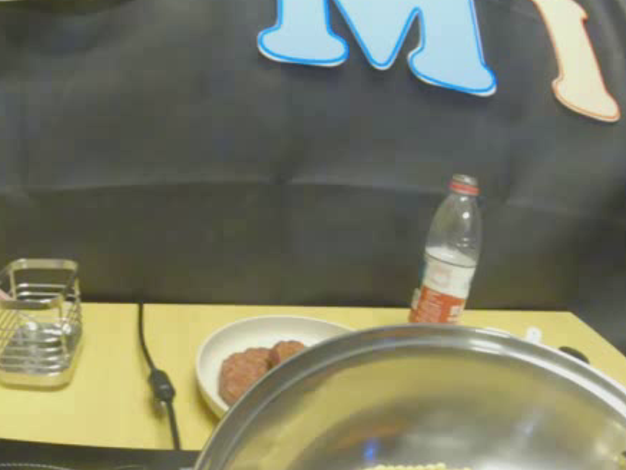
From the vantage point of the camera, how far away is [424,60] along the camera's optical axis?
60.9 centimetres

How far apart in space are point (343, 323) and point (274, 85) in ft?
1.144

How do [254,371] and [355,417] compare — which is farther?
[254,371]

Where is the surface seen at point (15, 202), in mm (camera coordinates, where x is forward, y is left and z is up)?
(464, 347, 58)

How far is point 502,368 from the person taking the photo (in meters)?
0.265

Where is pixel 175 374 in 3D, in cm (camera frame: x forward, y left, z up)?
(42.3, 13.4, -15.9)

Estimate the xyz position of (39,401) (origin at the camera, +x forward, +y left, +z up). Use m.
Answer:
(0.334, 0.243, -0.172)

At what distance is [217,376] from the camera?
415 mm

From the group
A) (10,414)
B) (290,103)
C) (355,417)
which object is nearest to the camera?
(355,417)

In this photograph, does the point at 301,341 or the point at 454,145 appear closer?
the point at 301,341

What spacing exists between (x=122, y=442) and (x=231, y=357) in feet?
0.507

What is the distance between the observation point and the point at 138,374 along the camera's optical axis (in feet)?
1.348

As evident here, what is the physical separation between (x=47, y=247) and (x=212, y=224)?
0.210 m

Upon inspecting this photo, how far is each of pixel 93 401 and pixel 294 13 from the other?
1.856 feet

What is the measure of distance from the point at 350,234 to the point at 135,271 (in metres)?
0.292

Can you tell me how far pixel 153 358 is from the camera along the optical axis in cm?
44.1

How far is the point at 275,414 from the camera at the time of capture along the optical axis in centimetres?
18.9

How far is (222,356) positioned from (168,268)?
0.172 meters

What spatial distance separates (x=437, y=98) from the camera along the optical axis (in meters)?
0.623

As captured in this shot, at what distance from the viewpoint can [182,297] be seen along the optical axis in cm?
57.7

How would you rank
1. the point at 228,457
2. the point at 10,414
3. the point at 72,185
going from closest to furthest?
the point at 228,457
the point at 10,414
the point at 72,185

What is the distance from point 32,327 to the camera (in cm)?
35.1

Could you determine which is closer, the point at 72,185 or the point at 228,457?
the point at 228,457
